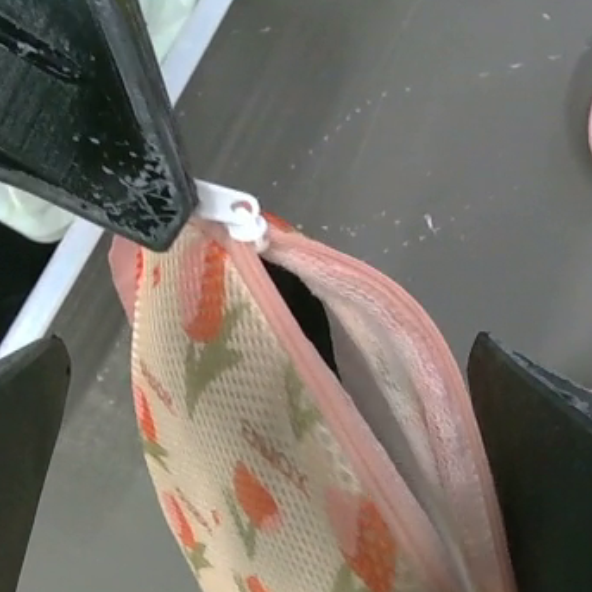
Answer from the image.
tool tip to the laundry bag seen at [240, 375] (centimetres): 1.0
